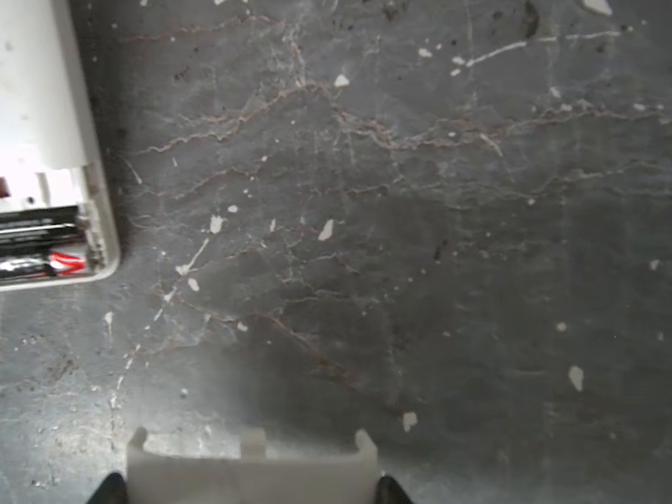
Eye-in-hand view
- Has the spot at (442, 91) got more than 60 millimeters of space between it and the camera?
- Yes.
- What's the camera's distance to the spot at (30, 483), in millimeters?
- 132 millimeters.
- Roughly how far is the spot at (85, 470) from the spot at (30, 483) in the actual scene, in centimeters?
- 2.1 centimeters.
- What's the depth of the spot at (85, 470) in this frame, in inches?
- 5.3 inches.
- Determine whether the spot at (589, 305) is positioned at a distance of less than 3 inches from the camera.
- No.
